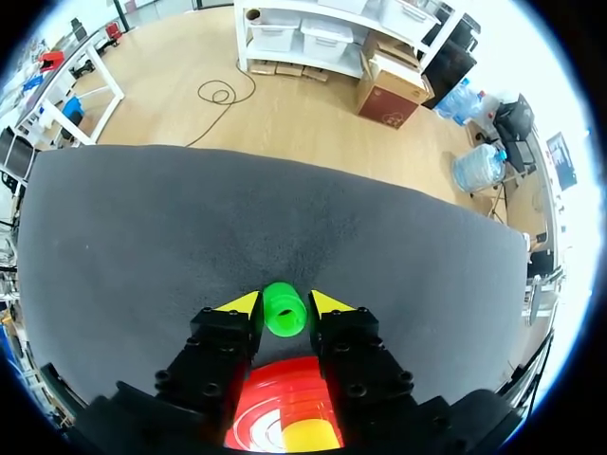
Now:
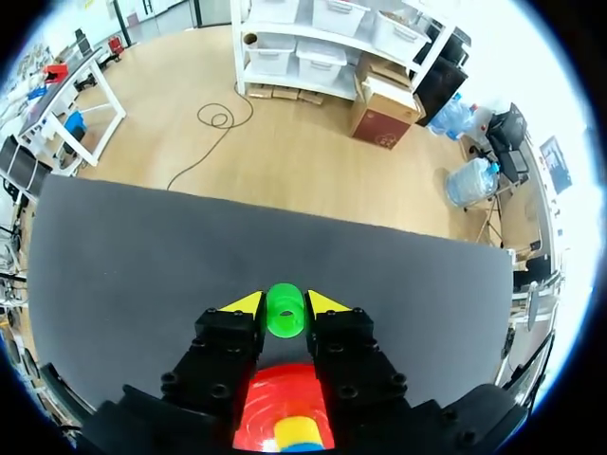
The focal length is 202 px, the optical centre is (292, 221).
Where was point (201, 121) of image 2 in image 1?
[202, 98]
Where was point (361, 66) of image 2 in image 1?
[368, 45]
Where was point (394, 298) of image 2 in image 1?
[422, 273]
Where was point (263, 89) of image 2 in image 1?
[266, 66]
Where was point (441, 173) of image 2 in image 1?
[448, 157]
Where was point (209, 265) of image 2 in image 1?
[200, 229]
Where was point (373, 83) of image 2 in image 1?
[380, 61]
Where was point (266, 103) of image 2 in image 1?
[270, 80]
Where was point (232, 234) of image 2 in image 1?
[231, 190]
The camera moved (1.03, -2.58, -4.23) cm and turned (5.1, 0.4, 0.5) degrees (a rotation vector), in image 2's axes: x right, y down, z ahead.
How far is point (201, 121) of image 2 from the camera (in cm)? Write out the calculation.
Same point in image 1: (202, 98)
Lens distortion: too large to triangulate
Depth by eye ≈ 114.1 cm
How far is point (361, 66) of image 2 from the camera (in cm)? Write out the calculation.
Same point in image 1: (368, 45)
Lens distortion: too large to triangulate
Depth by eye ≈ 98.4 cm
